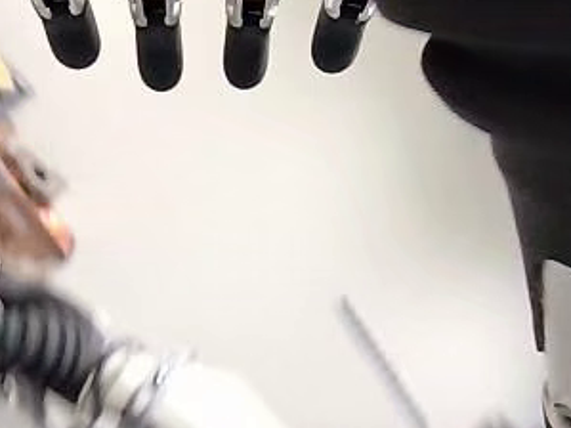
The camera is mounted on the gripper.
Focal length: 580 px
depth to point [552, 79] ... 7.0 centimetres
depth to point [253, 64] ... 19.3 centimetres
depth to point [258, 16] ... 17.6 centimetres
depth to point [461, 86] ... 8.2 centimetres
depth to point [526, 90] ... 7.2 centimetres
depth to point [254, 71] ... 19.6 centimetres
